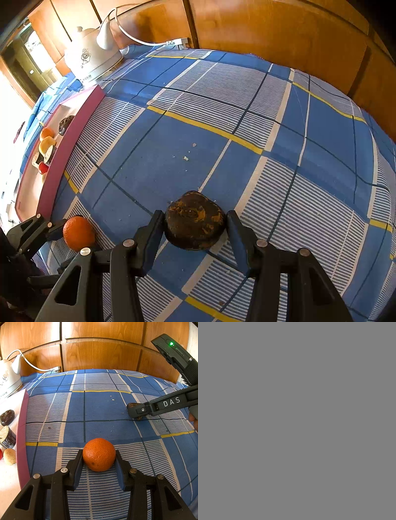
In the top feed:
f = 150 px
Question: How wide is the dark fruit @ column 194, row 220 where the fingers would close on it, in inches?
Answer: 1.8 inches.

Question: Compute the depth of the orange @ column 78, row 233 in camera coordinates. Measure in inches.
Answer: 4.4 inches.

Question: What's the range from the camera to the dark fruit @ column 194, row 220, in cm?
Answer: 10.5 centimetres.

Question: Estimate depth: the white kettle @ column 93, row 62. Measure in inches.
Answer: 9.4 inches.

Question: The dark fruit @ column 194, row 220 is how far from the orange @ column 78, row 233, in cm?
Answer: 12.1 centimetres.

